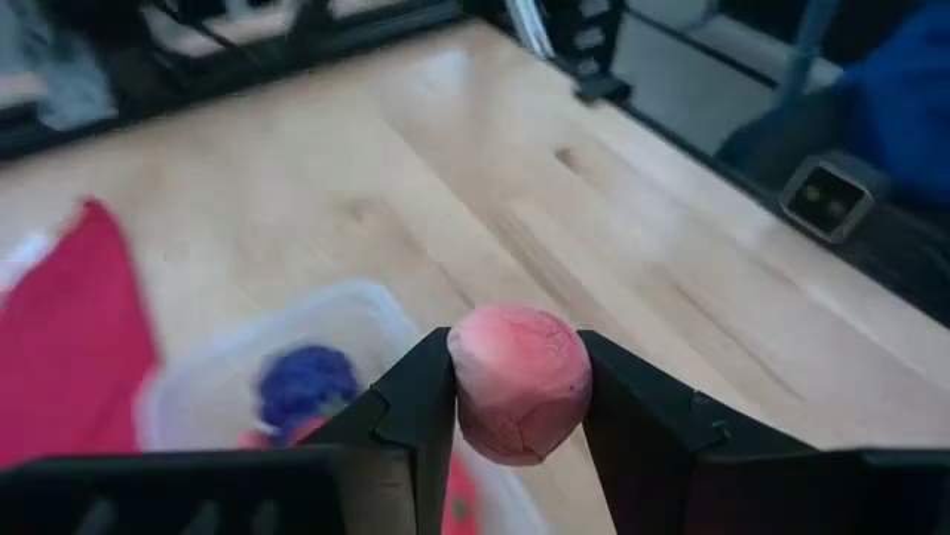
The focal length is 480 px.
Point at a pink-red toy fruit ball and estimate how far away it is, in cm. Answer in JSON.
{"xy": [515, 348], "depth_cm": 8.8}
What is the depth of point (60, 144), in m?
0.423
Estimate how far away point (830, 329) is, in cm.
29.0
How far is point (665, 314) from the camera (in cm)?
29.9
